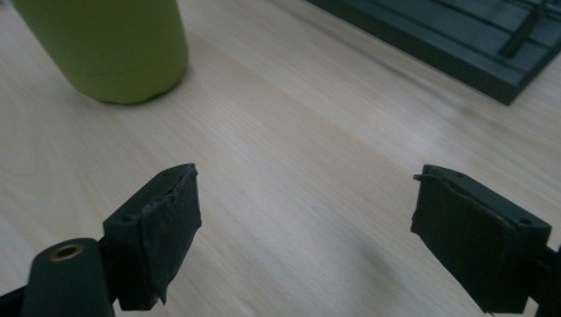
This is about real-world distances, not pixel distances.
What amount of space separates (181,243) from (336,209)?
7.5 centimetres

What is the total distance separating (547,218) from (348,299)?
103 mm

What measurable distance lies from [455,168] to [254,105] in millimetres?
113

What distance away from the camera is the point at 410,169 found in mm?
146

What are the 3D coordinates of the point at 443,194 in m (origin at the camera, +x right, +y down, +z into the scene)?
(0.046, 0.010, 0.080)

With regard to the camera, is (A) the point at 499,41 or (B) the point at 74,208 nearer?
(B) the point at 74,208

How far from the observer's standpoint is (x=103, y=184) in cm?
13.7

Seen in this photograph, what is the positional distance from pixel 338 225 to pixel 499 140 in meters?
0.108

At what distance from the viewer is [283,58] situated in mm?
195

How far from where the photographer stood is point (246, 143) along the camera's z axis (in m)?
0.153

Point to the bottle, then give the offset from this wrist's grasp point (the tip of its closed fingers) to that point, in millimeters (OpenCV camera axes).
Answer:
(113,45), offset (-87, -60, 21)

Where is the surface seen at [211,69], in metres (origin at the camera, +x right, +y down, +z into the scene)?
(-0.045, -0.058, 0.186)

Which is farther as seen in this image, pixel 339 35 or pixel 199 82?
pixel 339 35

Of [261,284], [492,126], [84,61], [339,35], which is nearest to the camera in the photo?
[261,284]

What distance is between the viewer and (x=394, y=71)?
19.0cm

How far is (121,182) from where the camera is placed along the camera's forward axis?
0.138 meters

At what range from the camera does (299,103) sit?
17.1 centimetres

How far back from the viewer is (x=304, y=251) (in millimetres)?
122
